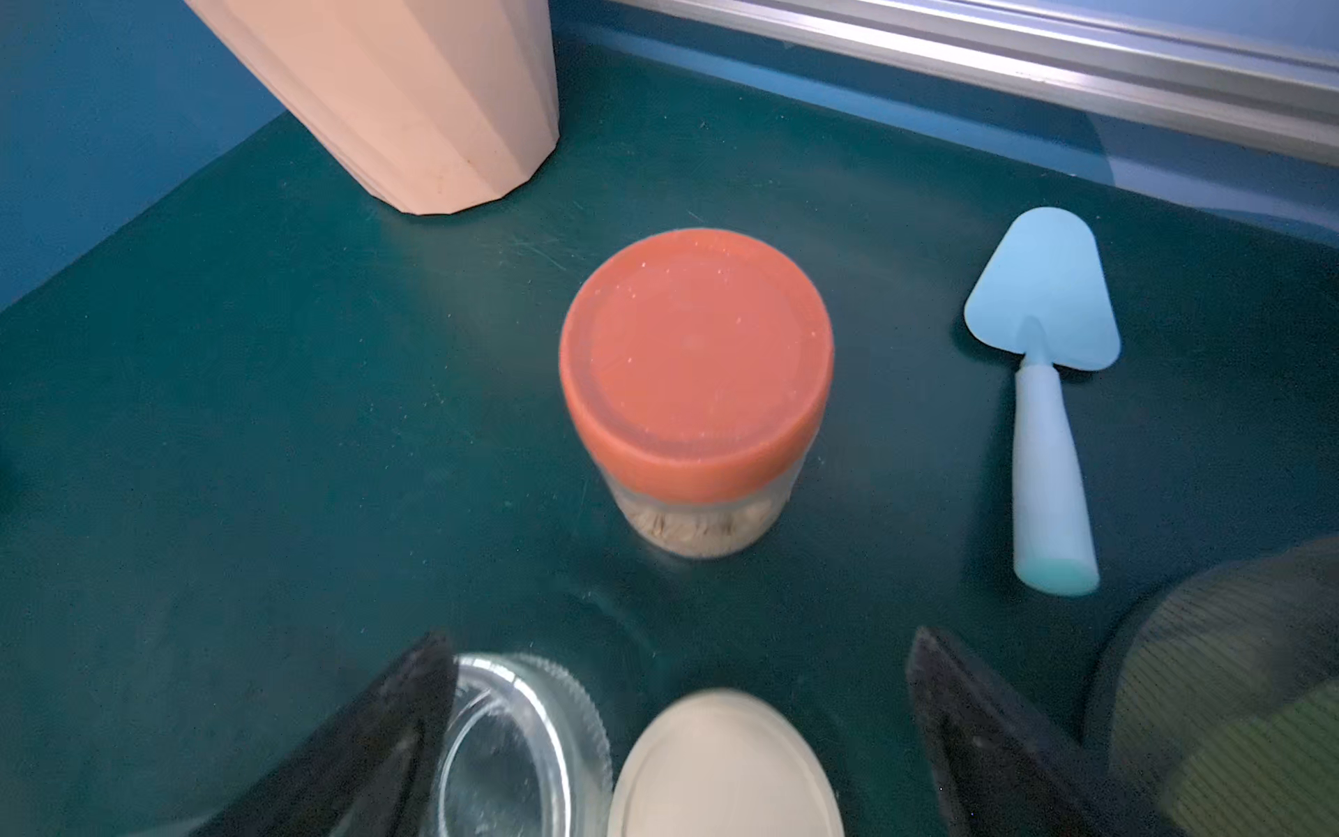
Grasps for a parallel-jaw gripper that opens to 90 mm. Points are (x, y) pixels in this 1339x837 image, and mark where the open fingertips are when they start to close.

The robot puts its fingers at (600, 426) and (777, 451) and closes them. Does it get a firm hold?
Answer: No

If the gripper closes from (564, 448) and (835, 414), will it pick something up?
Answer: Yes

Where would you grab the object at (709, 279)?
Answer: [[563, 436], [834, 409]]

